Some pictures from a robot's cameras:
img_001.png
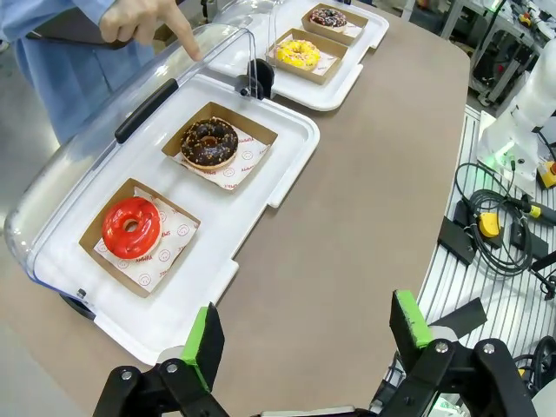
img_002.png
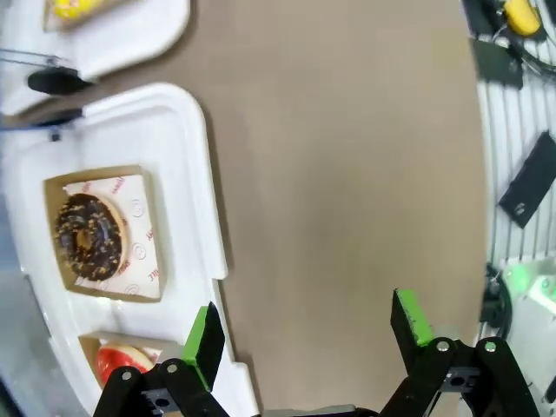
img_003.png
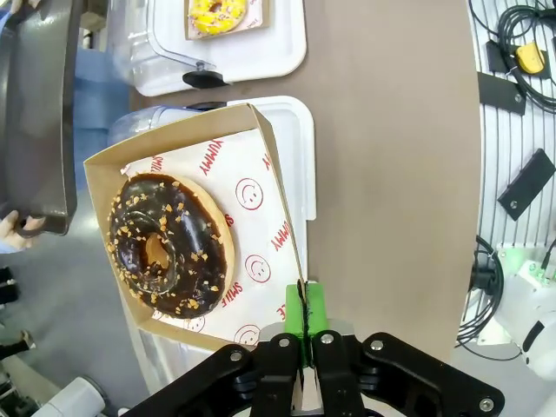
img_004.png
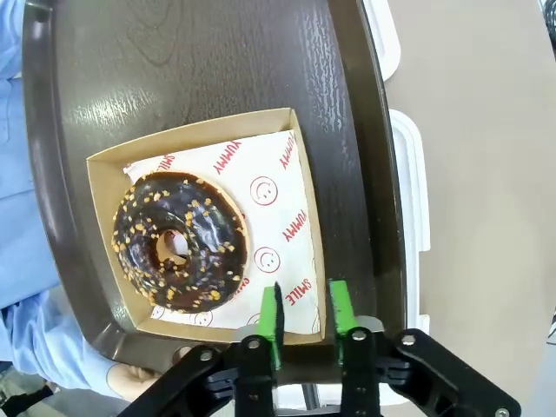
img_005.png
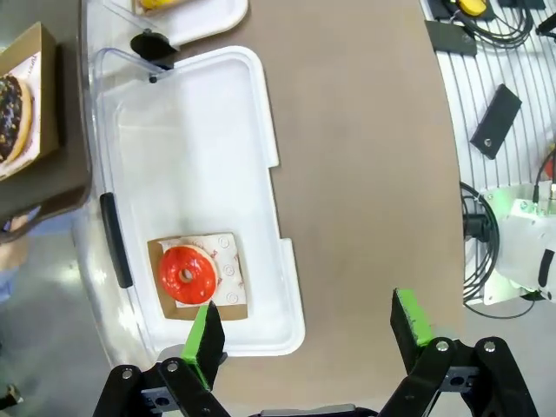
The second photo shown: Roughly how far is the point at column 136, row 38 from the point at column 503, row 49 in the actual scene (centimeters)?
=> 56.9
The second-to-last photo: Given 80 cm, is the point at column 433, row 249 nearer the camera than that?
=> yes
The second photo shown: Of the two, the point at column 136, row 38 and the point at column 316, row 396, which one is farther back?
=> point at column 316, row 396
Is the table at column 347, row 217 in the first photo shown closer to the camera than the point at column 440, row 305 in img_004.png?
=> no
